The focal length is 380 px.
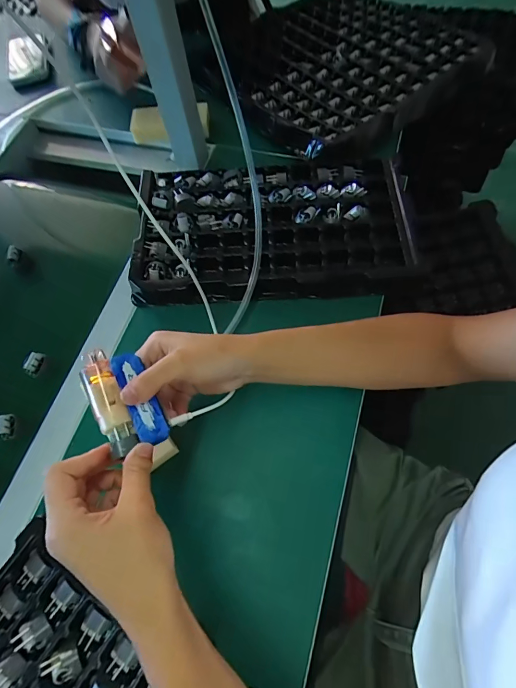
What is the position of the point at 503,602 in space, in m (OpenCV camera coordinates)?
(0.150, 0.158, 0.233)

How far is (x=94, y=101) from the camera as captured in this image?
680 mm

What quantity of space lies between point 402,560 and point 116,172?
729mm

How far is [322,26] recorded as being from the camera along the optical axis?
2.348 ft

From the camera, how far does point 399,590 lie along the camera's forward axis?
438 millimetres

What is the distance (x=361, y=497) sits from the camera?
51.9cm

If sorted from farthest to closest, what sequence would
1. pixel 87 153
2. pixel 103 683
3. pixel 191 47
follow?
pixel 87 153, pixel 191 47, pixel 103 683

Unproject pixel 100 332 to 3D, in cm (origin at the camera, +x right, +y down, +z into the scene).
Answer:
(-20.5, -1.5, 49.3)

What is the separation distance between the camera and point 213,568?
0.361 m

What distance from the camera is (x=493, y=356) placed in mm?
351

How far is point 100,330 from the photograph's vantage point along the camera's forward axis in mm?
492

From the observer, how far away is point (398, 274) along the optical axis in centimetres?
44.3

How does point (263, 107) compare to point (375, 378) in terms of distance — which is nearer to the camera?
point (375, 378)

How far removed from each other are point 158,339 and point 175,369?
5.1 centimetres

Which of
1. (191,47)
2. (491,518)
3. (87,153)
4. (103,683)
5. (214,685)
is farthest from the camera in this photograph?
(87,153)

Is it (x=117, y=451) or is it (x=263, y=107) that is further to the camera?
(x=263, y=107)

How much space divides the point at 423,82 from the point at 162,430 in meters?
0.641

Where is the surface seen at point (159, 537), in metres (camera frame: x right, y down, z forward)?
(-0.068, 0.133, 0.261)

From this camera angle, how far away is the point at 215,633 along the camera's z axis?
33.5cm

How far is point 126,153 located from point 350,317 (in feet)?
1.567

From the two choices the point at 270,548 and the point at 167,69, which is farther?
the point at 167,69

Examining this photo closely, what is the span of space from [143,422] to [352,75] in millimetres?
643

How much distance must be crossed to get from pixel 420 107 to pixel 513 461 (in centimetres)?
53.3
